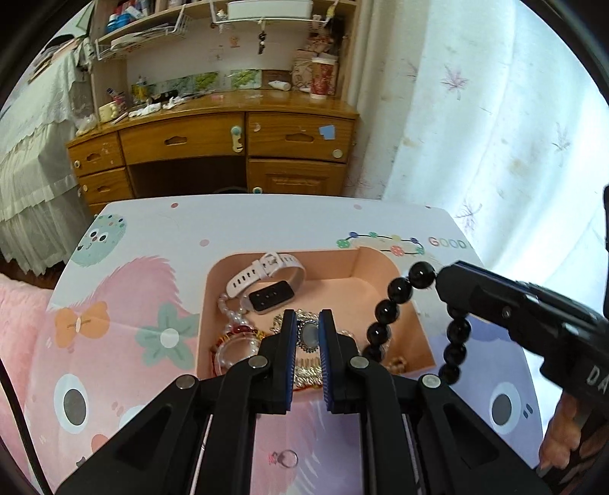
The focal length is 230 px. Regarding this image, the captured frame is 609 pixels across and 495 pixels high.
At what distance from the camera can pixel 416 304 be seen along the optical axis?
24.8cm

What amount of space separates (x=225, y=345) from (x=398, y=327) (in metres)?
0.16

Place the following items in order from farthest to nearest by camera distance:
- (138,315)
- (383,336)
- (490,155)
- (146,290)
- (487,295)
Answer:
(490,155), (146,290), (138,315), (383,336), (487,295)

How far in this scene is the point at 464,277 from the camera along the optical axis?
0.09 m

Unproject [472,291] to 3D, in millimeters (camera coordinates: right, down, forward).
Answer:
(76, 15, 85)

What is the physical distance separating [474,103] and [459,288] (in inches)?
16.68

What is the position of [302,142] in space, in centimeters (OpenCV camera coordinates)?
(-0.2, -36.8, 68.7)

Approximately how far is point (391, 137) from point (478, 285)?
54.3cm

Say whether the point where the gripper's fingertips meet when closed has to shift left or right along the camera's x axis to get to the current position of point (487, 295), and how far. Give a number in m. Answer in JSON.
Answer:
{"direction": "right", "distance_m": 0.079}

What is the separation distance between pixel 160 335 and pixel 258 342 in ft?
0.34

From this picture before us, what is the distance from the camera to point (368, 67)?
1.754 ft

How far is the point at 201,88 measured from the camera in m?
0.90

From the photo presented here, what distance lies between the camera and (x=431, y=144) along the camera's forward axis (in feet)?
1.18

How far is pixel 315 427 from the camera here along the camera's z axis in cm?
15.5

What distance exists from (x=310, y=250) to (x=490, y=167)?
32.3cm

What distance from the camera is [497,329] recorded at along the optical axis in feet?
0.74

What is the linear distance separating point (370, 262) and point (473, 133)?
329mm

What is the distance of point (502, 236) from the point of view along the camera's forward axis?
0.26 m

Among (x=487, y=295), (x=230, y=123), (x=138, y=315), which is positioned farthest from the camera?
(x=230, y=123)

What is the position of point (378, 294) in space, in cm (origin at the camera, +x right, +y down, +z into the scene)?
(8.2, 3.9, 24.6)

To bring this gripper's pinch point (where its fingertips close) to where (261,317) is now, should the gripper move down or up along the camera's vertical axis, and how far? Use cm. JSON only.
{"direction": "down", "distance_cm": 2.3}

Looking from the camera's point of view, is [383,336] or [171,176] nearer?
[383,336]

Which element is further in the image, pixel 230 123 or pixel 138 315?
pixel 230 123

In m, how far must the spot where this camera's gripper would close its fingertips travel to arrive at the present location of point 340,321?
0.10

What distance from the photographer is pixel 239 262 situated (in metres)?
0.22

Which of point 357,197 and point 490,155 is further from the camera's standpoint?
point 357,197

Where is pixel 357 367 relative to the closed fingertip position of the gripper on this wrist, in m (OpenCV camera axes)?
(0.019, 0.004, -0.055)
